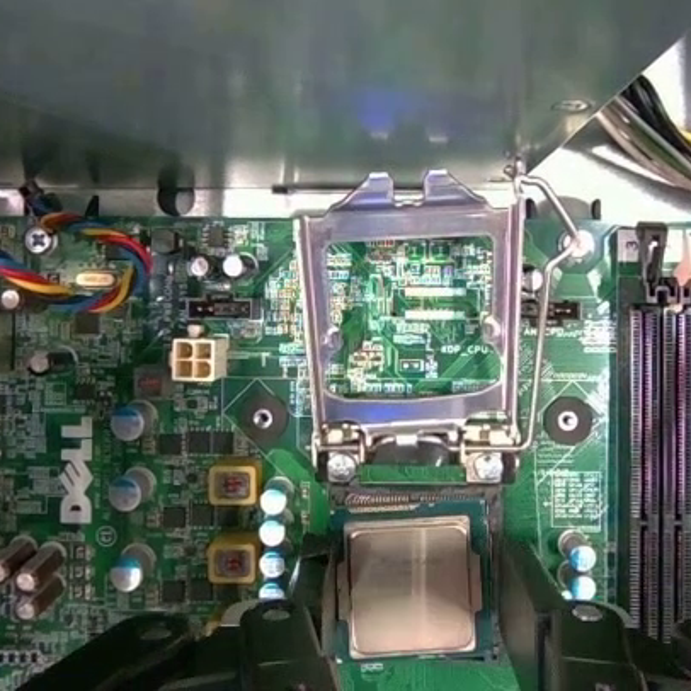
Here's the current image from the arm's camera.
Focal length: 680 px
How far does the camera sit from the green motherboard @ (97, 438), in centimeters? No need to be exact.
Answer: 17 centimeters
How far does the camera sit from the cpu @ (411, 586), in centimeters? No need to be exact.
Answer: 16 centimeters
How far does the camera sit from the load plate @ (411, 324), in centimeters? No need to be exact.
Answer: 17 centimeters
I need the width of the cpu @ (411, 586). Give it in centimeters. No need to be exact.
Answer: 3 centimeters
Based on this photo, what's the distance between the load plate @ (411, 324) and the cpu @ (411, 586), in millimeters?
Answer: 62 millimeters
